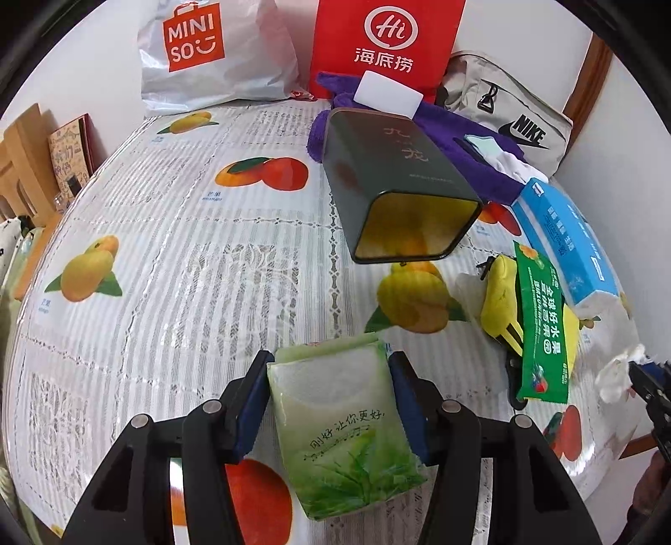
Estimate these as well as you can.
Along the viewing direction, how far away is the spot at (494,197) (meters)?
0.250 m.
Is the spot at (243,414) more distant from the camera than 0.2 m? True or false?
False.
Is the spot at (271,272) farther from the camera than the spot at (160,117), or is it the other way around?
The spot at (160,117).
